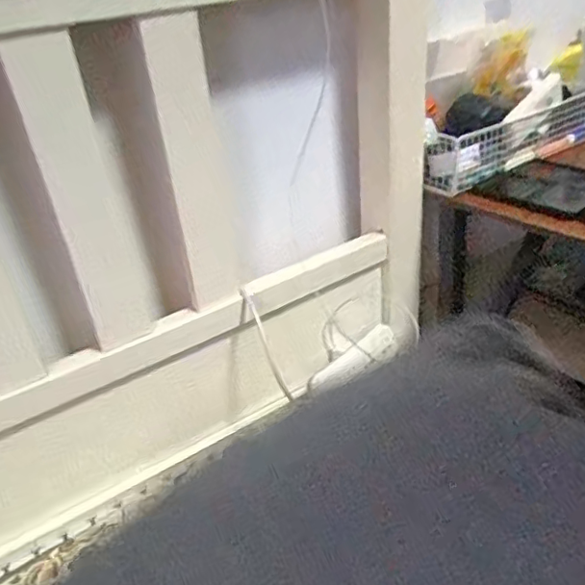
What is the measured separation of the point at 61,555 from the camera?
0.695 m

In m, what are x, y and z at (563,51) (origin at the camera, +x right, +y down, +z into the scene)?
(0.500, -0.445, 1.068)

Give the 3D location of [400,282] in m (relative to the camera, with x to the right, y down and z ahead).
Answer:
(0.173, -0.016, 0.921)

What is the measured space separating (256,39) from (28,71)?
260 mm

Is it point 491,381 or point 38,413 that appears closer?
point 38,413

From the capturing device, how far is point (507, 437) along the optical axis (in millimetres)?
843

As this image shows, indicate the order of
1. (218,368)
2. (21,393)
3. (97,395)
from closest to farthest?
(21,393)
(97,395)
(218,368)

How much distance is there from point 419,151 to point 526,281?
0.811 ft

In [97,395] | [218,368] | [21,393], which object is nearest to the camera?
[21,393]

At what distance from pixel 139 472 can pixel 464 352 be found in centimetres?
51.0

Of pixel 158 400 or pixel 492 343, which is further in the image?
pixel 492 343

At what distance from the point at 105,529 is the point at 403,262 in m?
0.573

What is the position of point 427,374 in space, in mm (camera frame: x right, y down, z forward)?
(208, 127, 883)

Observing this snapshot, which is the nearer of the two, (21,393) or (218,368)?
(21,393)

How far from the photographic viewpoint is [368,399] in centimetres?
86.3

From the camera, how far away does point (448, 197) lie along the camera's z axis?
0.862 metres

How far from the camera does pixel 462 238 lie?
86.7 cm

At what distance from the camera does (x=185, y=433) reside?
2.741 feet

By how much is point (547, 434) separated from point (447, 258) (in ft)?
0.951

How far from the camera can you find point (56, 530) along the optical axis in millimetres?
757

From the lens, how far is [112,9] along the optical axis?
56.0cm

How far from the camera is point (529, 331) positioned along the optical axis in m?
0.837

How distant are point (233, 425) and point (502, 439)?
1.321ft
